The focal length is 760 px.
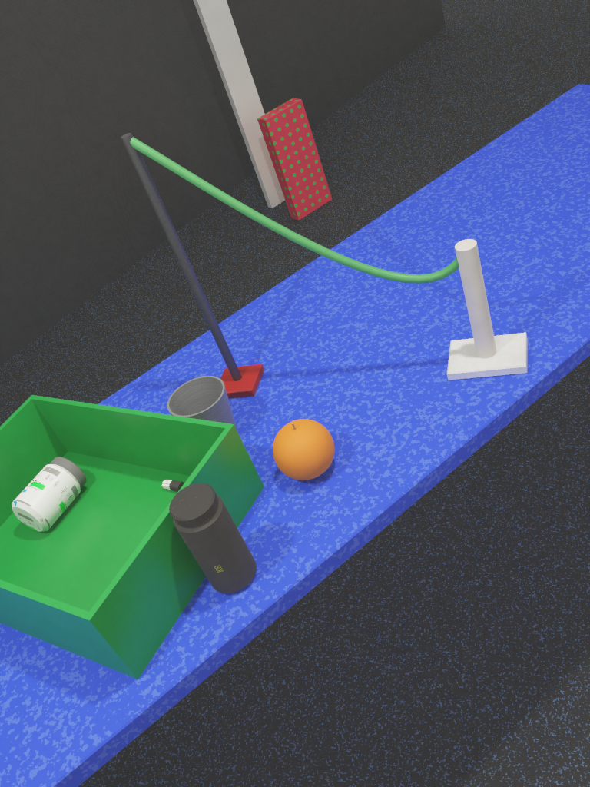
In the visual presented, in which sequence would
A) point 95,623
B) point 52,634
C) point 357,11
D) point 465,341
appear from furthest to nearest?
point 357,11 > point 465,341 > point 52,634 > point 95,623

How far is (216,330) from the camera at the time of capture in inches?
46.14

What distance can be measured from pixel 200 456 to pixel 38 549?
0.276 metres

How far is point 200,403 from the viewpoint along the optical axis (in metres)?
1.143

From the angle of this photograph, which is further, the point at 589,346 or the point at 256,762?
the point at 256,762

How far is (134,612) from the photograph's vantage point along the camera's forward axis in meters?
0.852

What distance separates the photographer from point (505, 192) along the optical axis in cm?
146.2

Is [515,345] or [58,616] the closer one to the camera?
[58,616]

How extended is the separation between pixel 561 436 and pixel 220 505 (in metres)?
1.500

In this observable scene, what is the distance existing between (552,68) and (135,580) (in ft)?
13.639

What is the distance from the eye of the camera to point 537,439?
84.04 inches

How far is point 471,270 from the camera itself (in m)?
0.995

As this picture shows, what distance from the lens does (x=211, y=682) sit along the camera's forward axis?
1860 mm

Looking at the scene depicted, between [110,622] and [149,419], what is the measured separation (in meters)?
0.312

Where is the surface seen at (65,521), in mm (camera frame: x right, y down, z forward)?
(-338, 188, 1116)

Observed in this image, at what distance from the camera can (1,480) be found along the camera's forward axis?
1149 millimetres

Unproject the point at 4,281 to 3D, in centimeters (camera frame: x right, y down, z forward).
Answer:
(-130.5, -50.2, 340.4)
